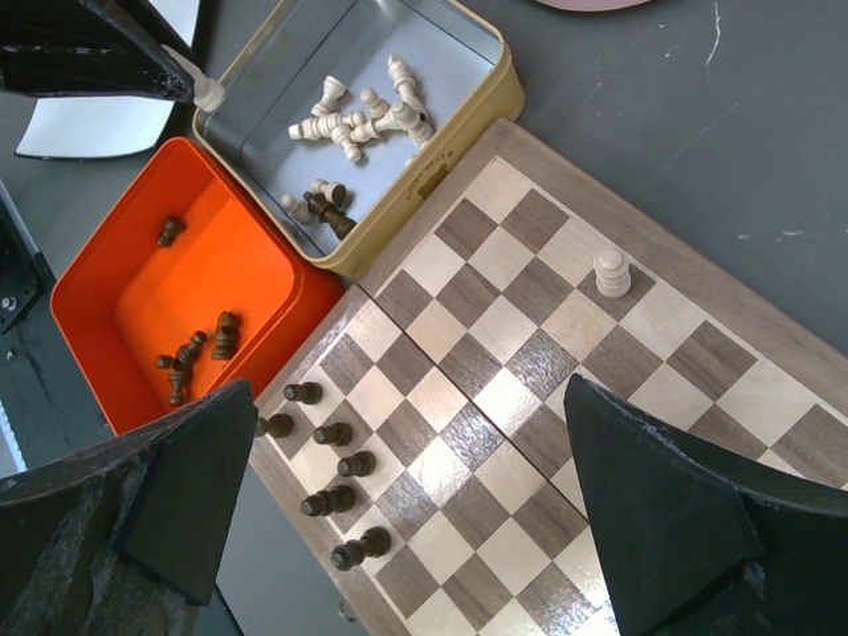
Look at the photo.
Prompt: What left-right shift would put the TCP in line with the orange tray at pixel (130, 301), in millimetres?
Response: left by 258 millimetres

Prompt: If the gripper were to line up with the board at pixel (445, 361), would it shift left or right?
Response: right

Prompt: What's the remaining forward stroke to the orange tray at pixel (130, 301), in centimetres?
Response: 23.2 centimetres

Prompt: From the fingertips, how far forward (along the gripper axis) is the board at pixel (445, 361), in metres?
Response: 0.105 metres

